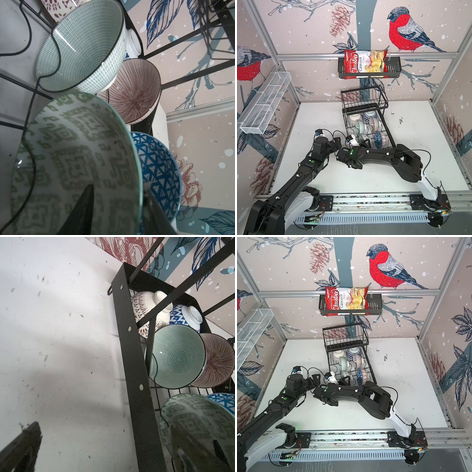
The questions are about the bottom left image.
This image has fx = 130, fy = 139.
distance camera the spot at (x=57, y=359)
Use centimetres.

20.4 cm

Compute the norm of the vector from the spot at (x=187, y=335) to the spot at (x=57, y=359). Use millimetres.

227 mm

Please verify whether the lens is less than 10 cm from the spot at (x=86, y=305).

no

